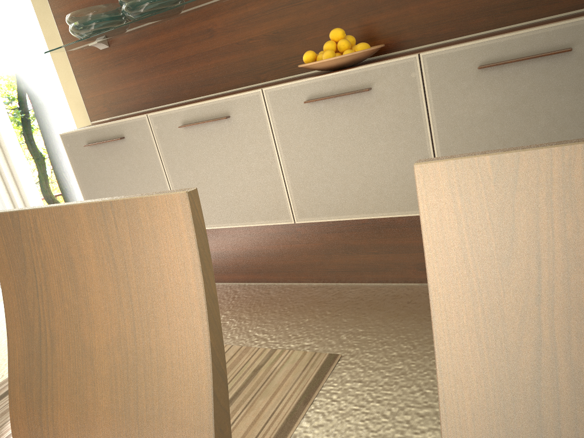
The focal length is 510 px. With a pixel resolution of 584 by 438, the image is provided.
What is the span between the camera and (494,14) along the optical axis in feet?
6.00

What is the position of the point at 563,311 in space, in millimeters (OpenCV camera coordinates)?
(195, 66, 365)

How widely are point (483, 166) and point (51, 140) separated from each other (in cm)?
350

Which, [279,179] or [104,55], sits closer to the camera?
[279,179]

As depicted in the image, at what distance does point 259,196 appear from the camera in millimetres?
2161

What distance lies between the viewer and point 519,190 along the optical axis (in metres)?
0.36

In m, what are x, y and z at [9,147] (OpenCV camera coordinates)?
(-2.01, -0.50, 3.59)

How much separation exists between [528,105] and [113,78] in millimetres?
2093

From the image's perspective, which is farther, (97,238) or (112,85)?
(112,85)

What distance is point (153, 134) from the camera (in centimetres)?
230

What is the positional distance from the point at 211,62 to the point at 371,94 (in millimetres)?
971

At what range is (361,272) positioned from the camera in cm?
248

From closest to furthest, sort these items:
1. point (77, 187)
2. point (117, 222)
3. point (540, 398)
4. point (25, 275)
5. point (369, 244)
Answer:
point (540, 398)
point (117, 222)
point (25, 275)
point (369, 244)
point (77, 187)

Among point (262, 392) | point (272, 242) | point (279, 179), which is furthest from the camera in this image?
point (272, 242)

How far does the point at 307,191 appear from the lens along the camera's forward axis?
2.05 metres

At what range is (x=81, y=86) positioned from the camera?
2851 millimetres

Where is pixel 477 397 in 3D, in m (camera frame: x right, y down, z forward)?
(0.14, 0.14, 0.39)

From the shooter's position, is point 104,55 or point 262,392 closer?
point 262,392

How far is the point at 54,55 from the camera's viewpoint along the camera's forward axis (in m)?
2.91

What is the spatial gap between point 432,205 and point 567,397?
17 cm

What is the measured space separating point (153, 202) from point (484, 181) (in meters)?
0.32

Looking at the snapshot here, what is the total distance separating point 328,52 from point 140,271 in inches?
58.2

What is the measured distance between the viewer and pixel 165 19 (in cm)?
236
